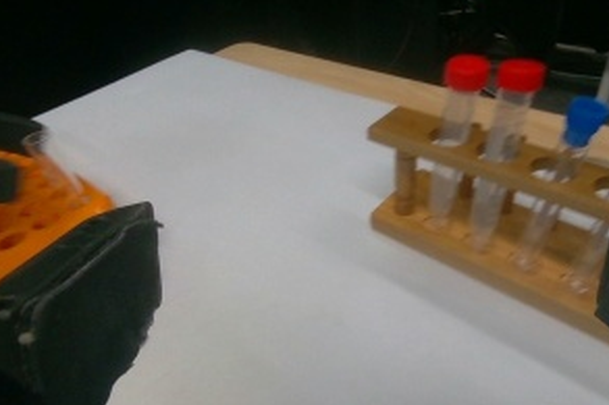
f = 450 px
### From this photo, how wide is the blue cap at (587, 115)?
0.014 meters

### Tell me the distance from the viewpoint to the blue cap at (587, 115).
0.199 meters

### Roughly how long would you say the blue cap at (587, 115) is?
0.022 meters

